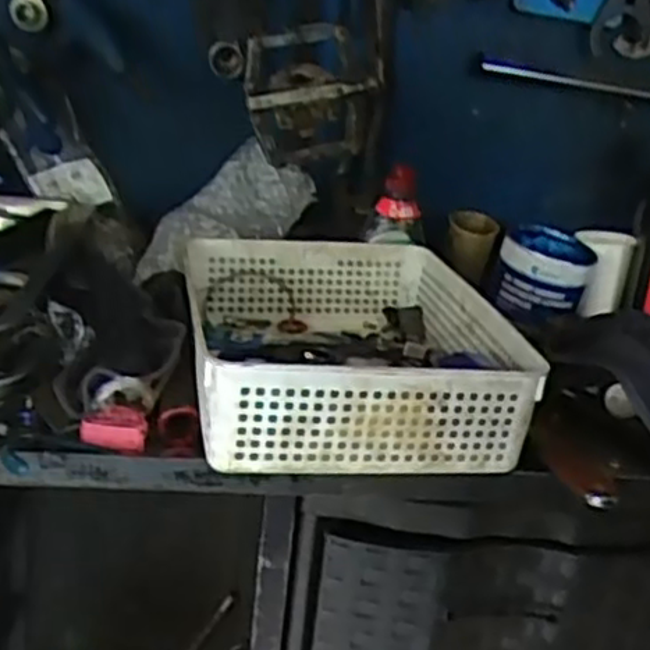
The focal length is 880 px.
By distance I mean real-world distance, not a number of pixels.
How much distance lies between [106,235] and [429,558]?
0.448 meters

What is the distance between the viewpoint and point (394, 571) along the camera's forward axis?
677mm

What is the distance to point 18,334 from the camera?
0.691 m

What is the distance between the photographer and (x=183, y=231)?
85.4 centimetres

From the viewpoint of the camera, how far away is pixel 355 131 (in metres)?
0.731

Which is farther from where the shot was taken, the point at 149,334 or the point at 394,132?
the point at 394,132

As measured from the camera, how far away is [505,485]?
0.646 m

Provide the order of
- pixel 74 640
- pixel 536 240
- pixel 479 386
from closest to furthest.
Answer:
pixel 479 386, pixel 536 240, pixel 74 640

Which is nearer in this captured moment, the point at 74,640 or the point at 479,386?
the point at 479,386

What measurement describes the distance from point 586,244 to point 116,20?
1.799 ft

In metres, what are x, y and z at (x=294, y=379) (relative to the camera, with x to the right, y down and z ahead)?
(-0.020, 0.035, 0.573)

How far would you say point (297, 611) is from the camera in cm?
70.0

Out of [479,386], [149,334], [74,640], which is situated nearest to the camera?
[479,386]

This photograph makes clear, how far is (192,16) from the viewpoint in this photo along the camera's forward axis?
88.4 cm

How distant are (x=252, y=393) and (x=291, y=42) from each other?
285 millimetres

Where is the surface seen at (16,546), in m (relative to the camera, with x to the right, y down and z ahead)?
(-0.397, 0.285, 1.138)

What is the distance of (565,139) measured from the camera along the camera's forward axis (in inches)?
40.16

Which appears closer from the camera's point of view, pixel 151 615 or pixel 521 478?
pixel 521 478

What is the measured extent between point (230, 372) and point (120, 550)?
799mm

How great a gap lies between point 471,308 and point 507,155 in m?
0.332

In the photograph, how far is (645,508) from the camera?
67.2 cm

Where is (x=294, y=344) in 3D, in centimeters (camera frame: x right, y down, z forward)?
(-2.8, 1.8, 80.1)

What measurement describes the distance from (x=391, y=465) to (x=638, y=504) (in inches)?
8.03
